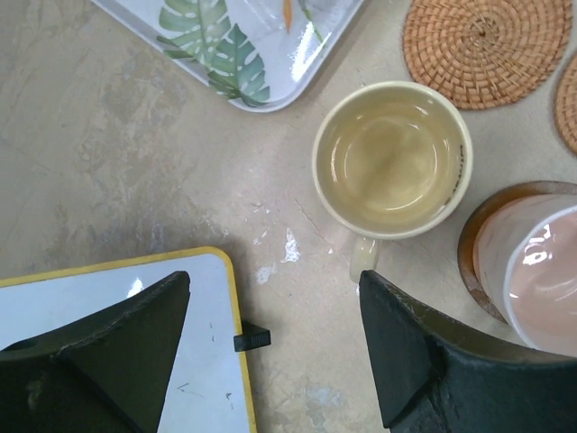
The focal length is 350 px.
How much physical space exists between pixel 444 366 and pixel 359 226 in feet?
0.410

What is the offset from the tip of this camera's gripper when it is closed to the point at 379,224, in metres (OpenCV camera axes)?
(0.060, -0.022, 0.064)

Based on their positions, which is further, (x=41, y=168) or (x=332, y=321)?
(x=41, y=168)

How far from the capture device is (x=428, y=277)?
27.8cm

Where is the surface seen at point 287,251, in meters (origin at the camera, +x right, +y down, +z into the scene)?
(-0.005, 0.028, 0.308)

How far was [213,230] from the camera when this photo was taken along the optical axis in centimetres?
32.5

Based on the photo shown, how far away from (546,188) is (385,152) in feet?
0.367

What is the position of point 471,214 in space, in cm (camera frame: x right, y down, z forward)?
(13.5, -0.4, 26.4)

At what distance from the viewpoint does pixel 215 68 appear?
0.302 m

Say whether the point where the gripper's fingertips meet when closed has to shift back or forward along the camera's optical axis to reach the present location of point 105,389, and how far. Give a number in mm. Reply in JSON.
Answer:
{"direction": "back", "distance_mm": 68}

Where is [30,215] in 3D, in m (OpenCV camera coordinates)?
(-0.291, -0.005, 0.384)

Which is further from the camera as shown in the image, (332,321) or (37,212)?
(37,212)

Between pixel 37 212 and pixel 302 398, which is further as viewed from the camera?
pixel 37 212

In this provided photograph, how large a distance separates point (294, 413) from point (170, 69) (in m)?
0.337

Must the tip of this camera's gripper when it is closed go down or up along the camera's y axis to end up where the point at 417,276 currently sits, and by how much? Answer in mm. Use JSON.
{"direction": "down", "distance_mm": 21}

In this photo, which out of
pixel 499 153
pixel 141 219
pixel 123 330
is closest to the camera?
pixel 123 330

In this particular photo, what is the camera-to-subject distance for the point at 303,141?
293mm

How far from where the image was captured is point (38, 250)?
15.22 inches

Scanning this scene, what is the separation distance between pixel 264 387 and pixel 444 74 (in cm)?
30.7

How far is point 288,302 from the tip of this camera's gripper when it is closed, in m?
0.172

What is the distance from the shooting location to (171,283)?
0.125 m

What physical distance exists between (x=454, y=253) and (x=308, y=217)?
0.119 meters

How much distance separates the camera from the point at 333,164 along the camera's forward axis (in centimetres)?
21.9

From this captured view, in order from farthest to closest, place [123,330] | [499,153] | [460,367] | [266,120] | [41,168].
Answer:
[41,168]
[266,120]
[499,153]
[123,330]
[460,367]

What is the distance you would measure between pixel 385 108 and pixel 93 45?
11.77 inches

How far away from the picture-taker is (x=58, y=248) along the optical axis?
1.242 ft

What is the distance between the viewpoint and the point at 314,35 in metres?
0.276
